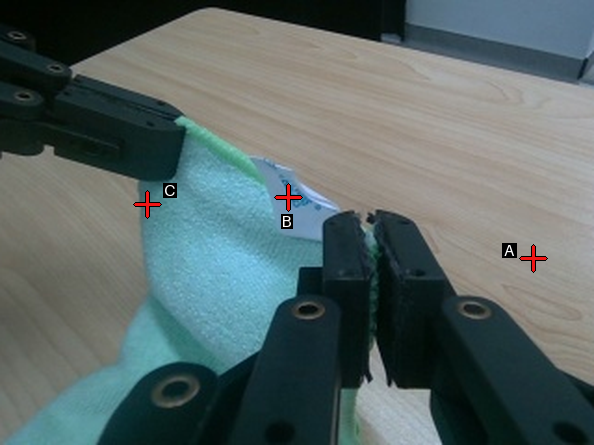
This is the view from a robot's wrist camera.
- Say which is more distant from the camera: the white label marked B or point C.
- Point C is deeper.
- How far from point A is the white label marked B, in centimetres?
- About 16.2 cm.
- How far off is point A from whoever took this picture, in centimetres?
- The depth is 20.4 cm.
